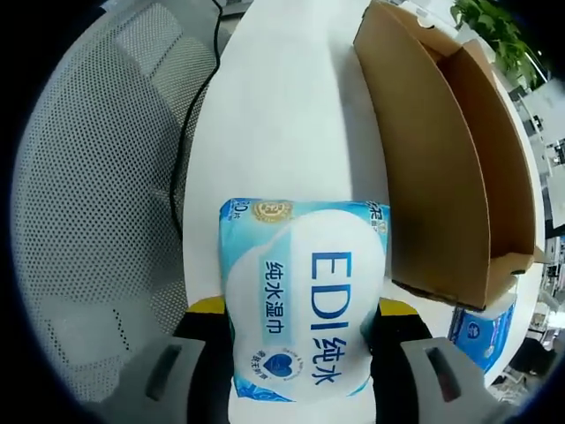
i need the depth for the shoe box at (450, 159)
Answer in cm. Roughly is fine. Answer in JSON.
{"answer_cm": 7}

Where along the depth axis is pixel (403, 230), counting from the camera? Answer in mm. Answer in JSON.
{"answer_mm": 123}

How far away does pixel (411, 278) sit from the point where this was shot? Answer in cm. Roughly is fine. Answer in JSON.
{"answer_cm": 11}

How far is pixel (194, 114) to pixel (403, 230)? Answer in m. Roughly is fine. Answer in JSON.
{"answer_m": 0.21}

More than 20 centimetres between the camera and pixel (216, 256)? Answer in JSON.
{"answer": false}

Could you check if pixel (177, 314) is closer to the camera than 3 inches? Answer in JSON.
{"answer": false}

